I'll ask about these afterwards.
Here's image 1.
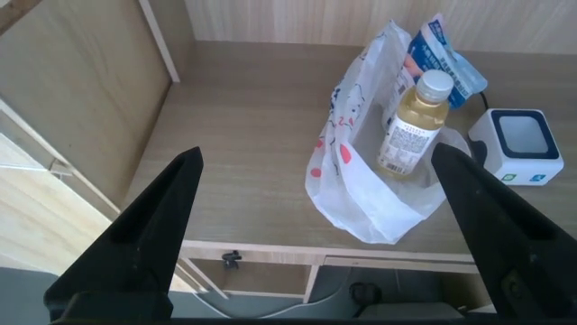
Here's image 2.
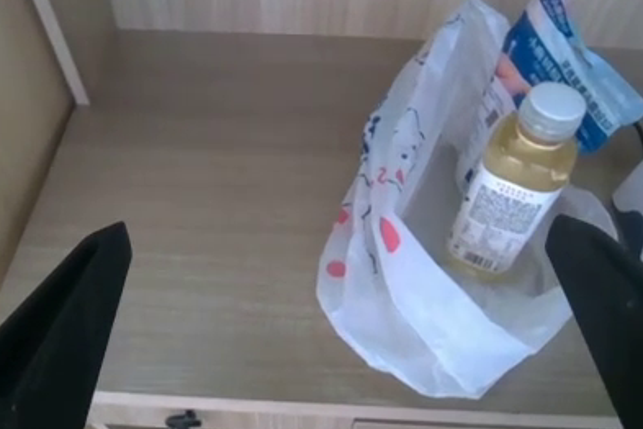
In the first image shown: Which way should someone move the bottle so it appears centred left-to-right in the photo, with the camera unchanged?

left

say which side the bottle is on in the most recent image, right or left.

right

